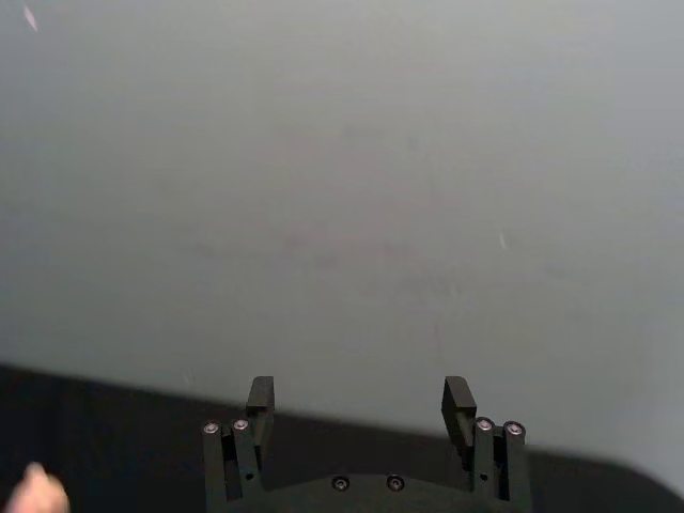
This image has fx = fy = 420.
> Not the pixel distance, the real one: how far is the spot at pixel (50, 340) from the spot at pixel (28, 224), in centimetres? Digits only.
13.0
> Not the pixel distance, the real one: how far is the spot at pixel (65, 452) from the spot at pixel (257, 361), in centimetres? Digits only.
17.8
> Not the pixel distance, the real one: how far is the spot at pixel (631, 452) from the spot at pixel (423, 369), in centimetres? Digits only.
22.4
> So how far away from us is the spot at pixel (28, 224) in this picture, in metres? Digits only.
0.429
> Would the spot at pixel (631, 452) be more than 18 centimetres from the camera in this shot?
Yes
